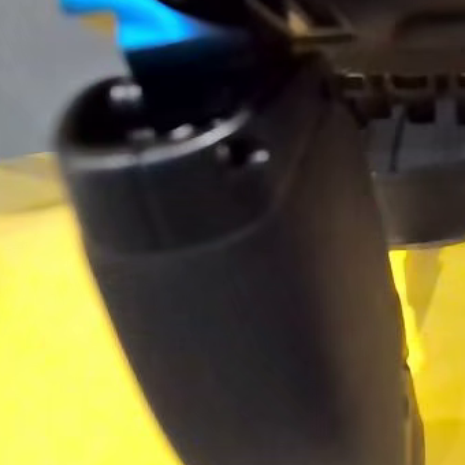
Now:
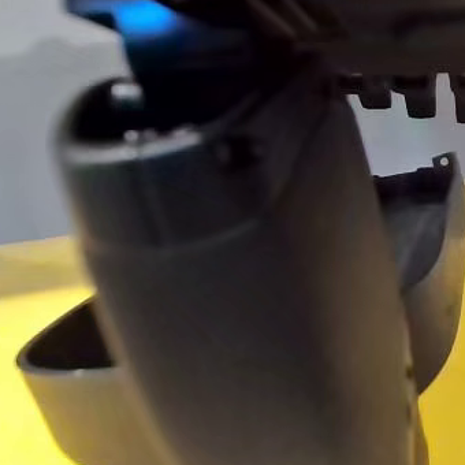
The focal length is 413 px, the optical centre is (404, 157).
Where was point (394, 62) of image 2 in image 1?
on the gripper
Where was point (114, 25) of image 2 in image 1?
on the gripper
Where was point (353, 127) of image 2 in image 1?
on the gripper
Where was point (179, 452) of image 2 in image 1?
on the gripper
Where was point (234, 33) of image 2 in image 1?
on the gripper
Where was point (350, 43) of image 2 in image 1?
on the gripper
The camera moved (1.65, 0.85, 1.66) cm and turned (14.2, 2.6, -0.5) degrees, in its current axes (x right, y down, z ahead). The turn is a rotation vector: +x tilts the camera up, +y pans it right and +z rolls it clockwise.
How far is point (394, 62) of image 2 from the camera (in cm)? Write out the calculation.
Same point in image 1: it moves with the camera, so can't triangulate
Depth by eye ~ 7.3 cm
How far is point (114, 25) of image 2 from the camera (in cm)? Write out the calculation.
Same point in image 1: it moves with the camera, so can't triangulate
Depth by eye ~ 6.2 cm
